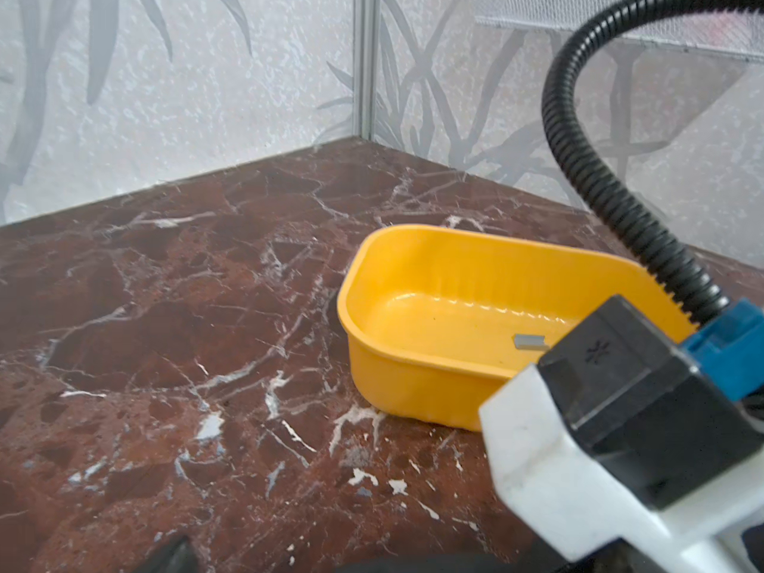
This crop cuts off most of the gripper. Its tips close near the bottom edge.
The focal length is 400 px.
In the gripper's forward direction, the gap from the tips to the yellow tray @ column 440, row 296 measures 28 centimetres.
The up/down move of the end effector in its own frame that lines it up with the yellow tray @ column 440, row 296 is 5 centimetres down.
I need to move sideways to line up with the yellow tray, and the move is 4 centimetres right.
